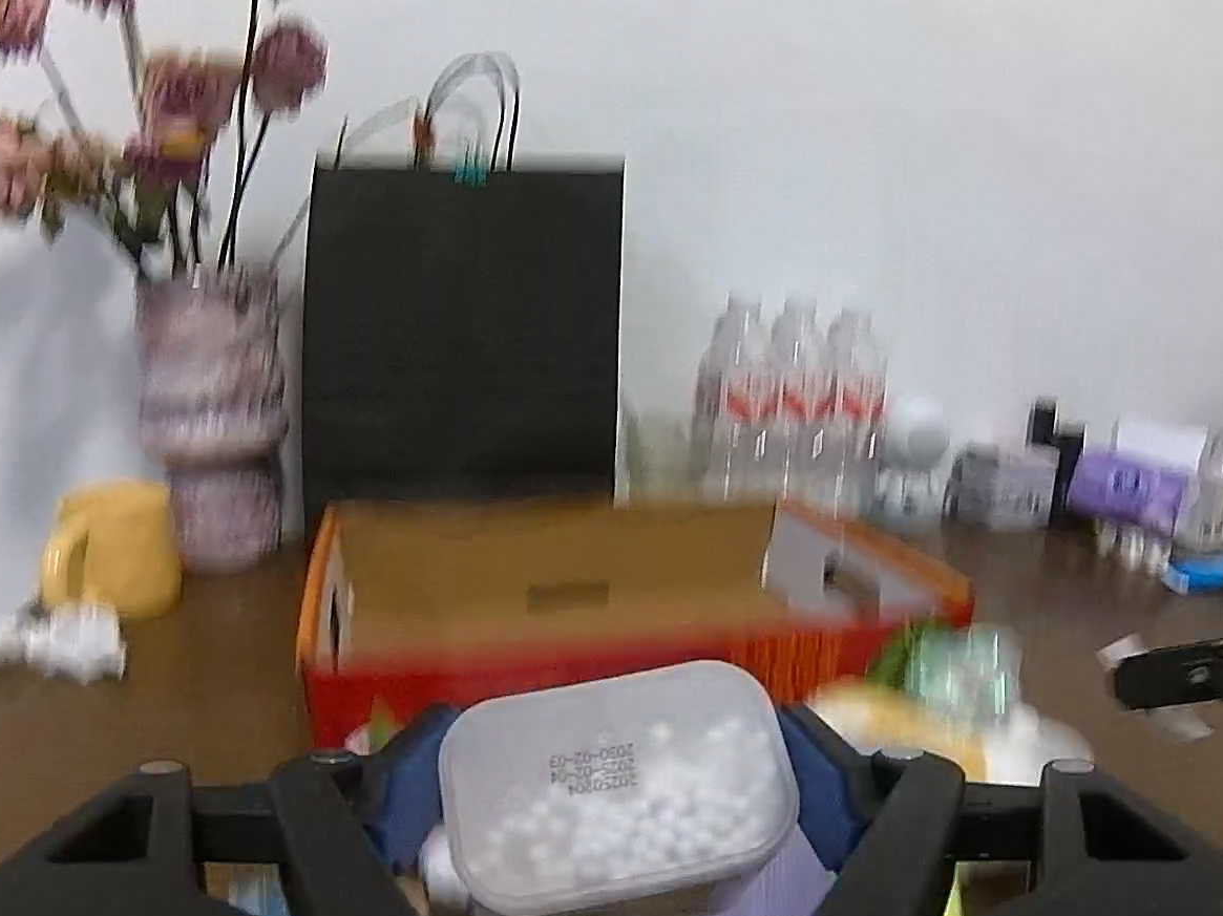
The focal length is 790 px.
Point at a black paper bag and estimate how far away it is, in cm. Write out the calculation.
Location: (457, 309)
Edges: (302, 346), (617, 345)
Apparent size = sqrt((617 - 302)^2 + (346 - 345)^2) = 315 px
Physical size: about 25.2 cm
Depth = focal length * physical size / apparent size = 790 * 25.2 / 315 = 63.2 cm
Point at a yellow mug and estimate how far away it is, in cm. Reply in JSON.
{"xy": [112, 550], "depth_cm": 46.6}
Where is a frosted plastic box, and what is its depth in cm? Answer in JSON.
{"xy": [626, 802], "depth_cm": 11.9}
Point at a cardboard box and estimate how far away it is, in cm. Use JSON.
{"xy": [422, 602], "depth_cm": 52.6}
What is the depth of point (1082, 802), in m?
0.081
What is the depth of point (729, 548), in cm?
59.2
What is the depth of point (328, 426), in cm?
58.4
